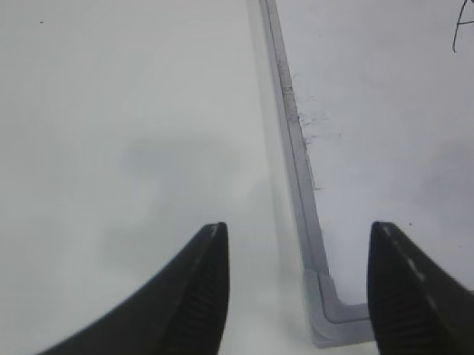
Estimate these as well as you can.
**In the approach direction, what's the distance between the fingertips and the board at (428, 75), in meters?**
0.334

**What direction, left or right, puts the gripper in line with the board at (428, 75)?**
right

